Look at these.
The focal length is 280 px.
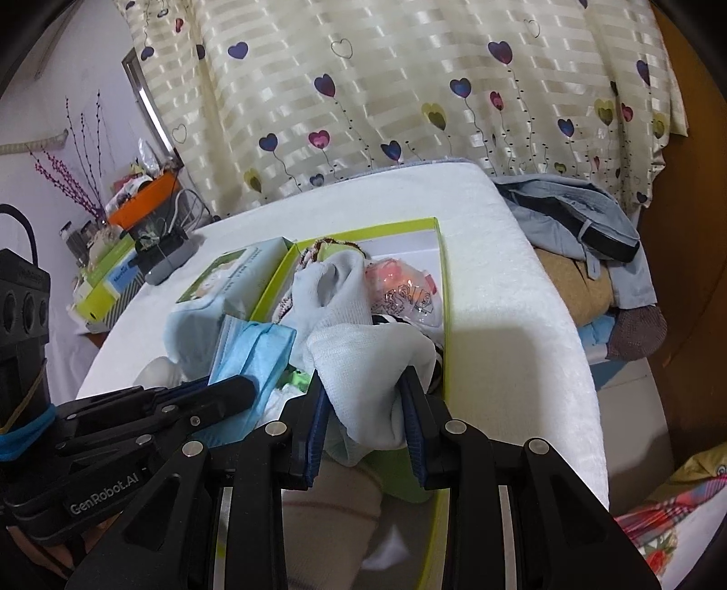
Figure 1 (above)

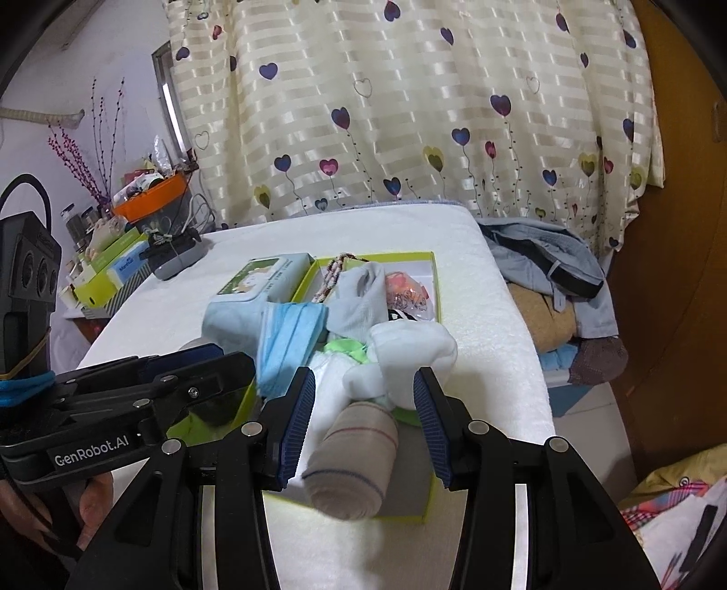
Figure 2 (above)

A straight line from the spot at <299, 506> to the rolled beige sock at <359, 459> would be 8.9cm long.
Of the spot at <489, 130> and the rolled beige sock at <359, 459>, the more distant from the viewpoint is the spot at <489, 130>.
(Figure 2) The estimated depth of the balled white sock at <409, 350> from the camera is 17.4cm.
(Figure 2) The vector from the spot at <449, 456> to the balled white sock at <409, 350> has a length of 10.5cm.
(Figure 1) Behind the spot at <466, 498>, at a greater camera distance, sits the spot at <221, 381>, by 7.4cm.
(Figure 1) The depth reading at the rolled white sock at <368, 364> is 10.2cm.
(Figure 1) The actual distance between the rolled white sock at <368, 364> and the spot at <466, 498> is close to 6.2cm.
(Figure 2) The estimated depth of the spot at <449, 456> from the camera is 7.0cm.
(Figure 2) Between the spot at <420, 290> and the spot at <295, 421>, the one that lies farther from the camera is the spot at <420, 290>.
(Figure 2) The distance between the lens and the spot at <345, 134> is 64.2cm.
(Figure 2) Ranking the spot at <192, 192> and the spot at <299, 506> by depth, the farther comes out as the spot at <192, 192>.
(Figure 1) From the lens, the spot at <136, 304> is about 47.0cm away.
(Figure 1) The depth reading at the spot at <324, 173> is 64.2cm.
